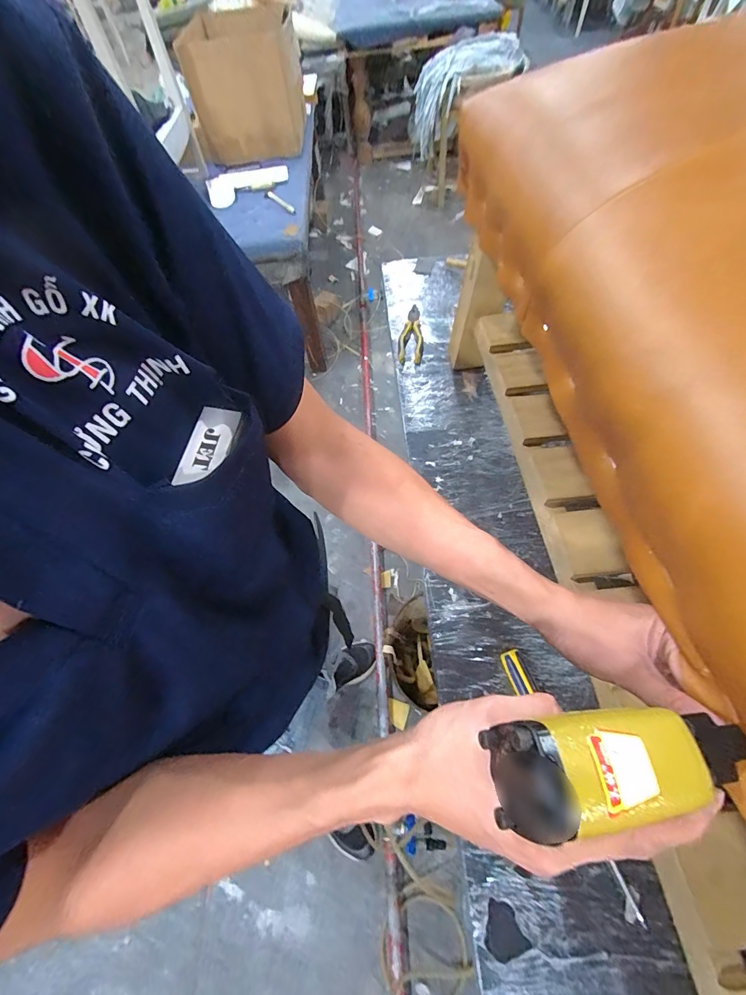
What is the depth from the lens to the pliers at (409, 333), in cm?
90.4
